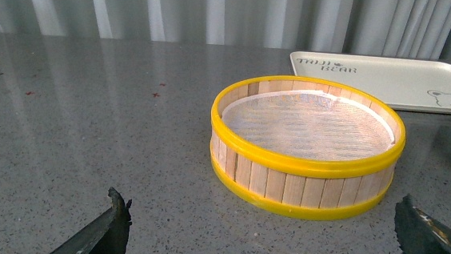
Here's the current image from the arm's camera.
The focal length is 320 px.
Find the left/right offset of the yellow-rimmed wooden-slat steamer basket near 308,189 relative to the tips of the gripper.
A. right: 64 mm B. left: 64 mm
A.
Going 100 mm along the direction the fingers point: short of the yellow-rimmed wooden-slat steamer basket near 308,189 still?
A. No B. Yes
B.
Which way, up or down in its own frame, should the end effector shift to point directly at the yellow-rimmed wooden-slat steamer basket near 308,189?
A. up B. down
B.
